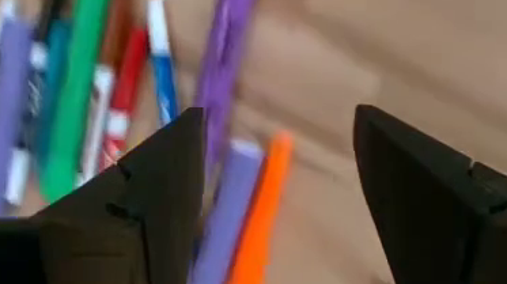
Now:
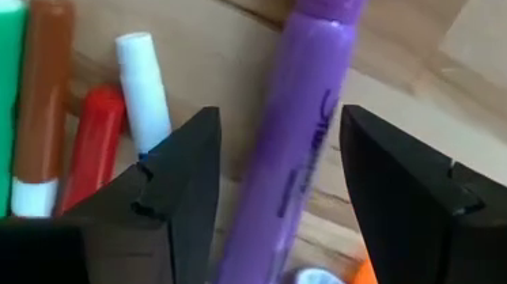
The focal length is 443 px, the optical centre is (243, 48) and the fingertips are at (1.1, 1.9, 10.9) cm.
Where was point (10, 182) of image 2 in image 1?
[93, 66]
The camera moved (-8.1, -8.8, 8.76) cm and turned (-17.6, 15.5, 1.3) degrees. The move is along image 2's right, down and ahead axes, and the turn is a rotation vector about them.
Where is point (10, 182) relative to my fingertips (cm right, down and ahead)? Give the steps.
Same point in image 1: (93, 66)
Lens distortion: small
Corrected for the turn = (93, 66) rotated by (17.6, -15.5, -1.3) degrees = (-69, -76)
Parallax in y = -76 - 182 = -258 px
Pixels from centre = -76 - 48 = -124 px
Depth = (focal length × move down - pixels from centre × move ahead) / parallax = (443 × (-8.8) - (-124) × 8.76) / (-258) = (-3898.4 - (-1086.24)) / (-258) = -2812.16 / (-258) = 10.9 cm
Right of the camera = (x - centre x) × depth / focal length = (10 - 243) × 10.9 / 443 = -5.7 cm
Down from the camera = (y - centre y) × depth / focal length = (182 - 48) × 10.9 / 443 = 3.3 cm
From the fingertips = (right, down, depth) - fingertips = (-5.7, 3.3, 10.9) - (1.1, 1.9, 10.9) = (-6.8, 1.4, 0.0) cm
Is that point where the fingertips would close? no
